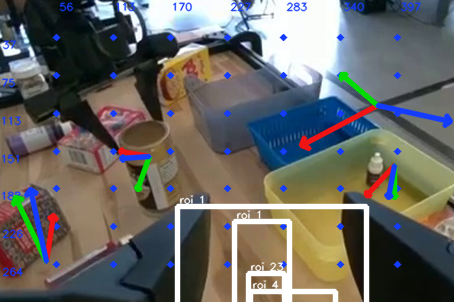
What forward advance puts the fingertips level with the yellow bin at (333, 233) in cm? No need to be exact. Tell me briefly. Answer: Around 29 centimetres forward.
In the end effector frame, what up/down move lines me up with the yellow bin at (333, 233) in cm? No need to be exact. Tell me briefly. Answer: 19 centimetres down in the tool frame.
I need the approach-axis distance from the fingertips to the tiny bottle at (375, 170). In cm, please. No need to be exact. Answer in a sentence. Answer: I'd say 35 centimetres.
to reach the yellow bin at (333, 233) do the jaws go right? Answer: Yes.
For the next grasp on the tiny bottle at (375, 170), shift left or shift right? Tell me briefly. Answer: Going by the photo, right.
